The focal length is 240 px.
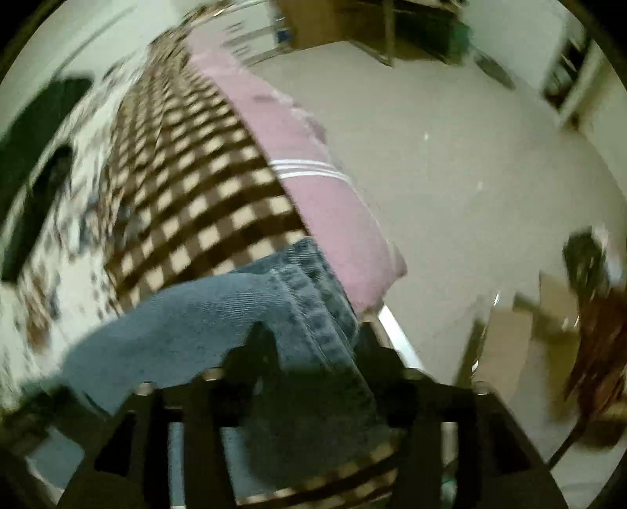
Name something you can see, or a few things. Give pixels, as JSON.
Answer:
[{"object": "pants", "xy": [306, 282]}, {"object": "pink striped sheet", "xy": [298, 157]}]

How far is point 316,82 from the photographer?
70.3 cm

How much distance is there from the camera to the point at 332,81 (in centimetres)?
69.8

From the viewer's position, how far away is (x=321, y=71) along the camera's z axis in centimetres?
72.8

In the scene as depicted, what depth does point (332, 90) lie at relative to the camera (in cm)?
67.7

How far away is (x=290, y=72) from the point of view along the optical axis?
0.74m

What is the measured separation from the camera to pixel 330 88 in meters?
0.68

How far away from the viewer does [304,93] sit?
2.238 feet
